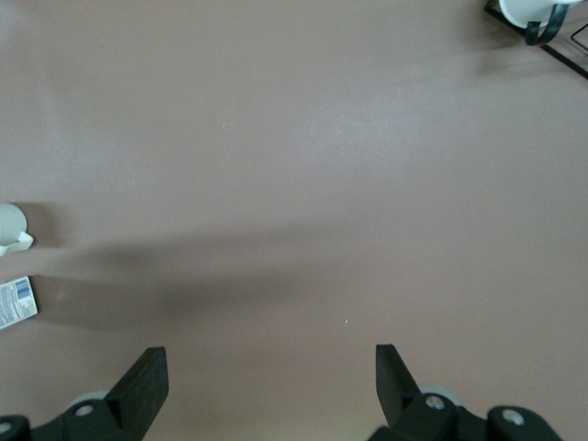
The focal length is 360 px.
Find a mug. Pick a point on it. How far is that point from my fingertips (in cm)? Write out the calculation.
Where the fingertips would meet: pixel (272, 351), depth ≈ 16.4 cm
Mug: pixel (15, 239), depth ≈ 60.6 cm
Ahead = object depth − fingertip depth = 60.6 − 16.4 = 44.2 cm
Right of the fingertips ≈ -47.3 cm
Down from the fingertips ≈ -3.0 cm
Distance = √(ahead² + right² + down²) = √(44.2² + (-47.3)² + (-3.0)²) = 64.8 cm
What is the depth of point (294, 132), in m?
0.58
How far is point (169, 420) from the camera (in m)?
0.67
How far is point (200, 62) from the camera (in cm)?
57.9
